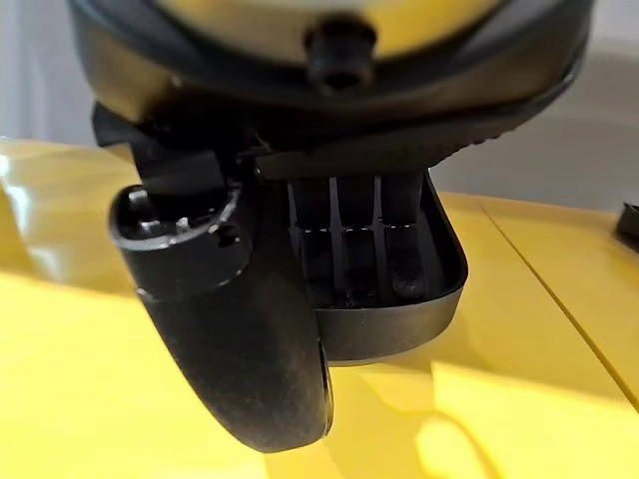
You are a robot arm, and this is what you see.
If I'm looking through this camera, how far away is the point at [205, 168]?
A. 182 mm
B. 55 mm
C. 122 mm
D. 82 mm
B
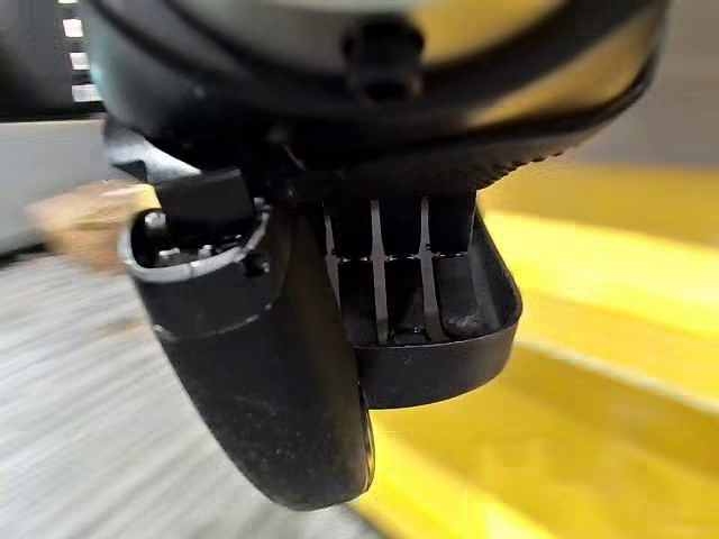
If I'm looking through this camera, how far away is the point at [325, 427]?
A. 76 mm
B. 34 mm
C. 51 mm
A
